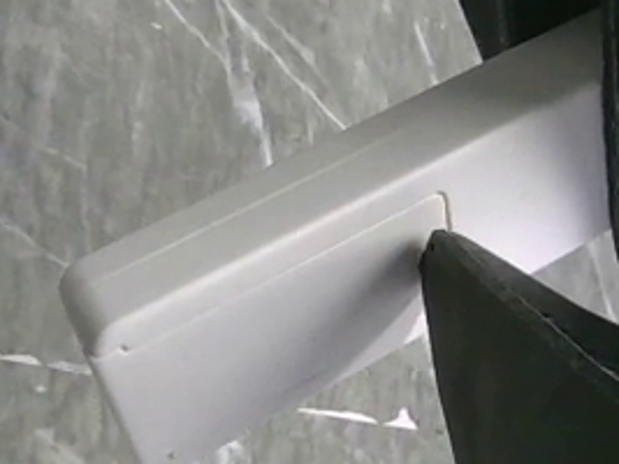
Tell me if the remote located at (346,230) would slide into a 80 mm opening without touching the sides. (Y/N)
Y.
